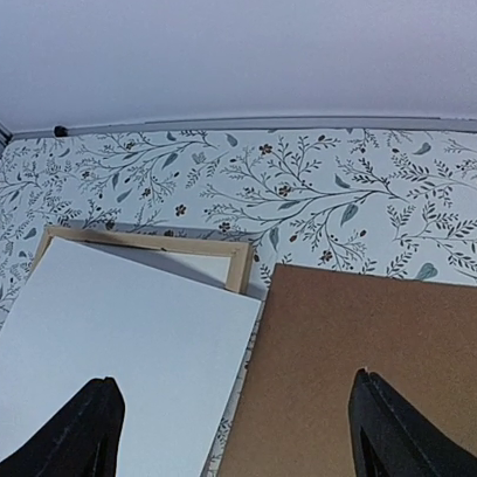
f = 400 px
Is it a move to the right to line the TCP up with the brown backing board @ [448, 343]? yes
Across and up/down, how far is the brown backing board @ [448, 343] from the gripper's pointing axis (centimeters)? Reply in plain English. The in-plane displacement from the gripper axis to the brown backing board @ [448, 343] amounts to 23.0 cm to the right and 20.4 cm down.
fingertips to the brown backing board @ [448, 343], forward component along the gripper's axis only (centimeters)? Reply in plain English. The remaining forward travel before the fingers are even with the brown backing board @ [448, 343] is 19.1 cm.
